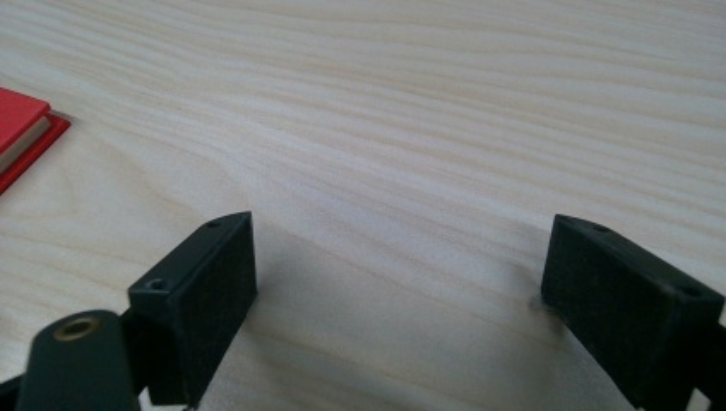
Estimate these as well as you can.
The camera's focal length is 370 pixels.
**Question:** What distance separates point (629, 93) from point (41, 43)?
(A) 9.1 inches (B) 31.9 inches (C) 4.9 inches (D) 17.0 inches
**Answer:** A

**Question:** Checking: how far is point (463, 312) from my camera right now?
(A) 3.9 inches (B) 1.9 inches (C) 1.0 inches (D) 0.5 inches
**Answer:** A

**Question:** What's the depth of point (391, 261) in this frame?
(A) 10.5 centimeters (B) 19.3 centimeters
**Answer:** A

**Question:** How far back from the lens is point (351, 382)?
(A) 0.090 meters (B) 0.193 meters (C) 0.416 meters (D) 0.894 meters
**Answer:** A

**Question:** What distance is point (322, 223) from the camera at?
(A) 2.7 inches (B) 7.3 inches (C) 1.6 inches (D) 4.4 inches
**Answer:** D

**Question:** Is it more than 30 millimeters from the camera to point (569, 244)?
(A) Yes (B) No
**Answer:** A

